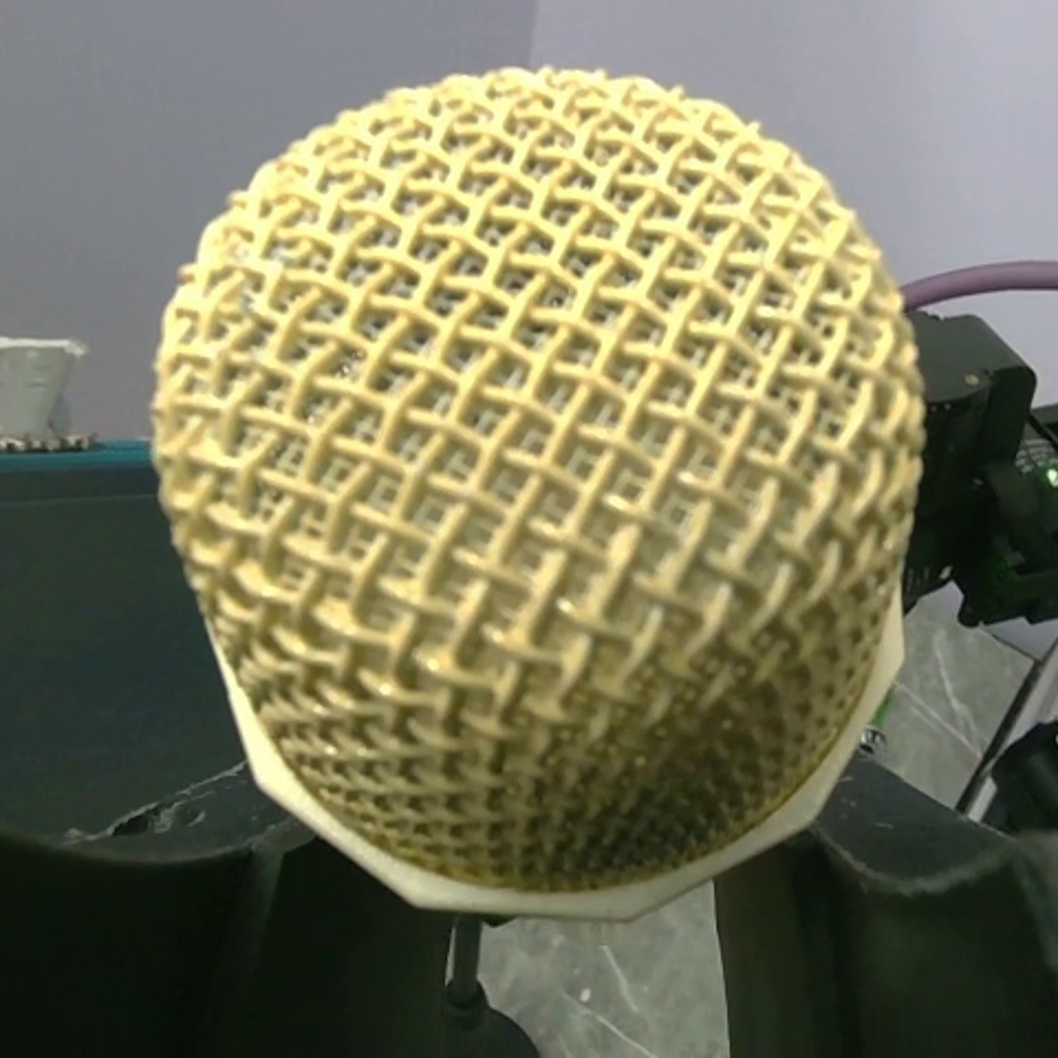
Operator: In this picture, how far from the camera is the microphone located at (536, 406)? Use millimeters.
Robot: roughly 60 mm
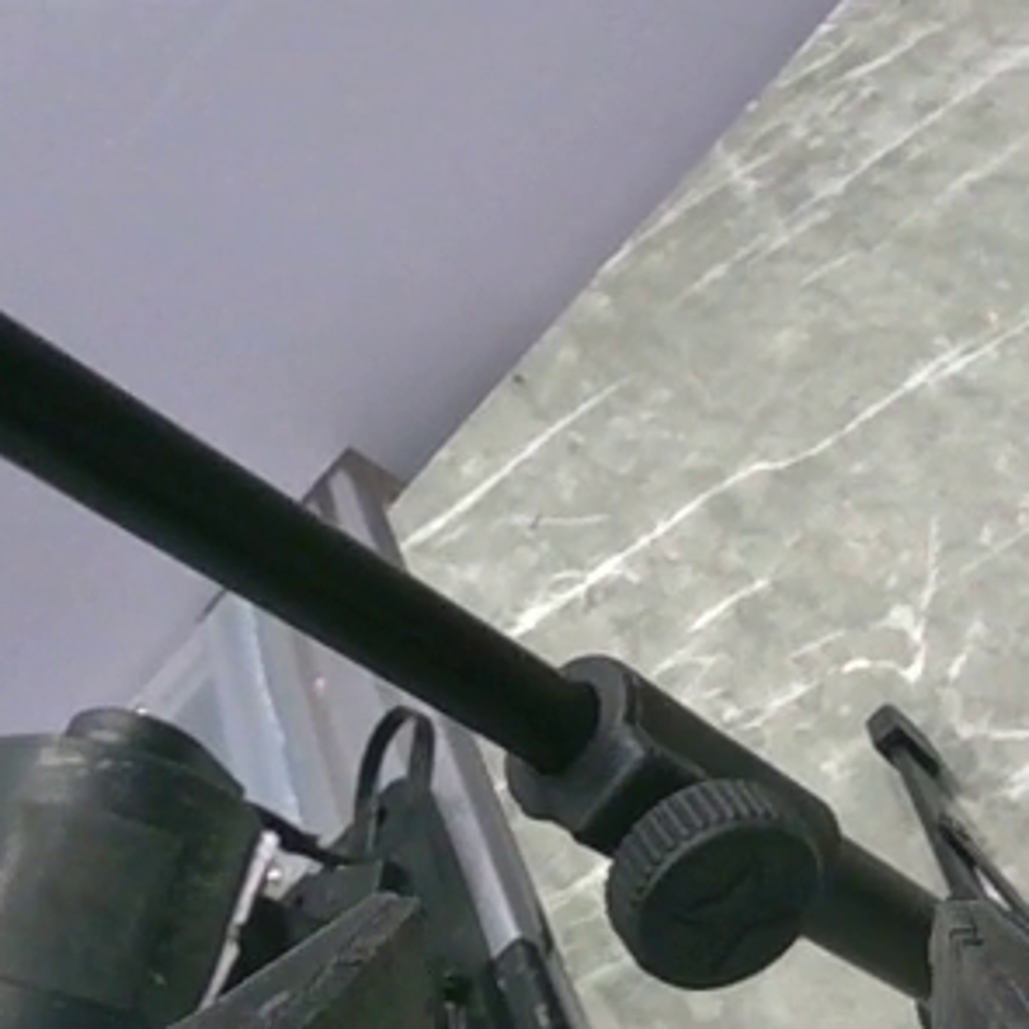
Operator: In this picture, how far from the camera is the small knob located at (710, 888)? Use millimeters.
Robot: roughly 155 mm
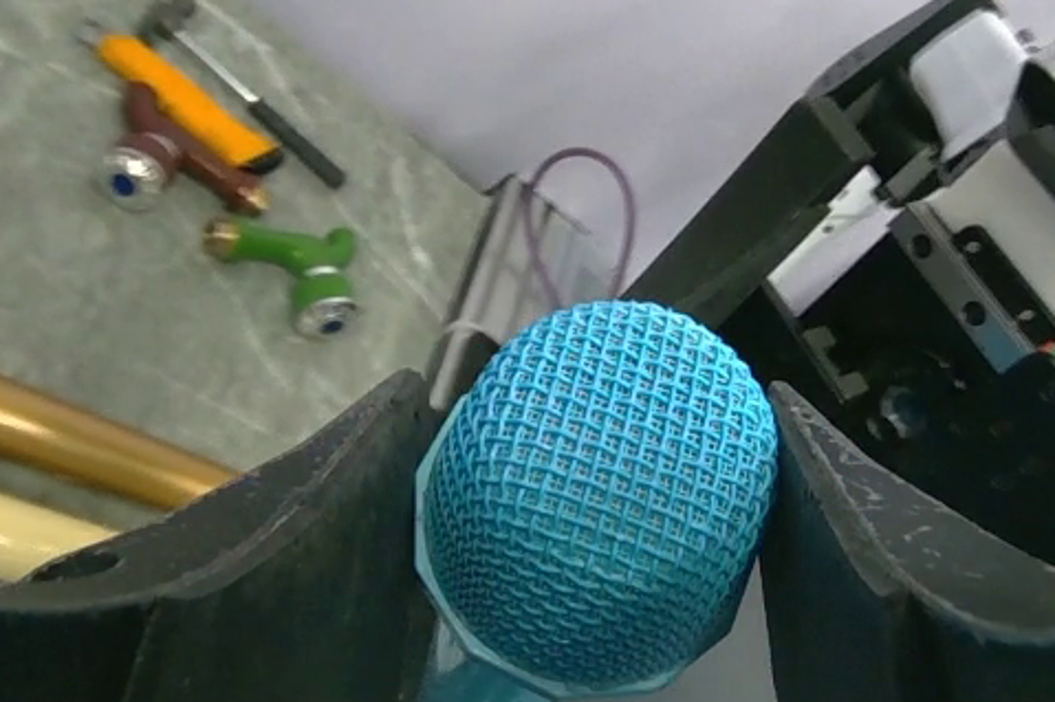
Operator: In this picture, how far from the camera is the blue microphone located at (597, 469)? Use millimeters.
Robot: roughly 114 mm
